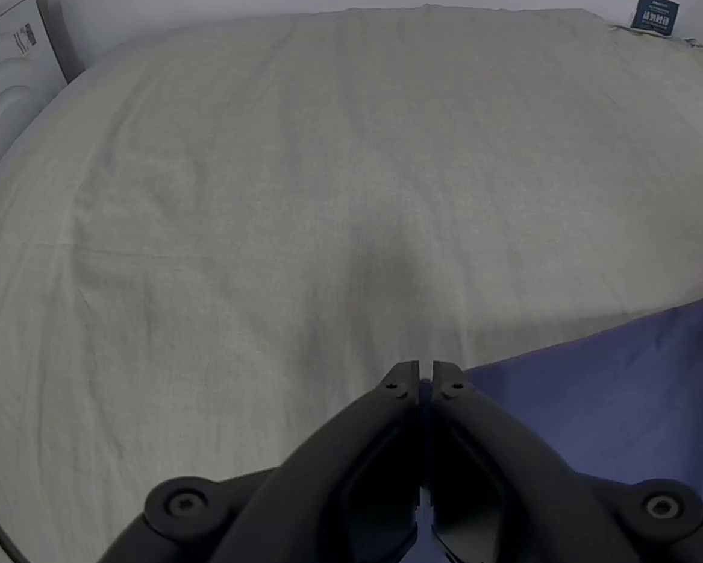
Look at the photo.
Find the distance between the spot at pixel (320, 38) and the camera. 504 millimeters
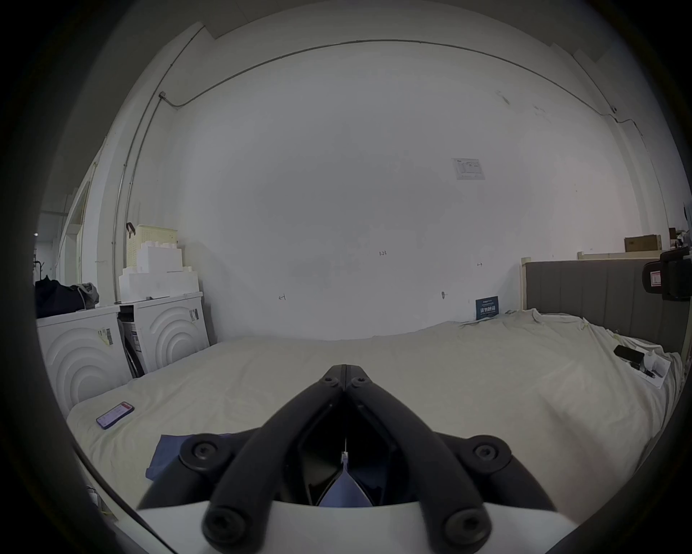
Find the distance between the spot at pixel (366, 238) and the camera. 1171 millimeters
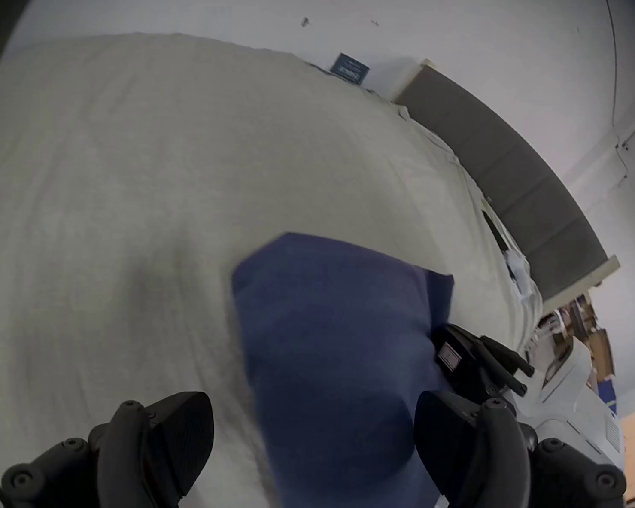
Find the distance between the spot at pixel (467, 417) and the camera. 58 millimeters
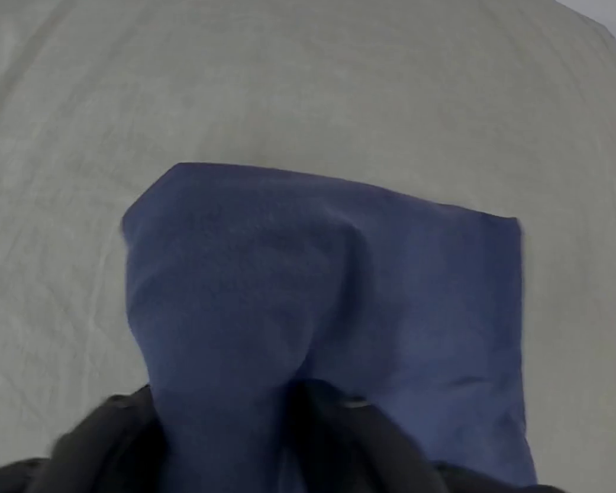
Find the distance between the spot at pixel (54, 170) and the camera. 175 millimeters
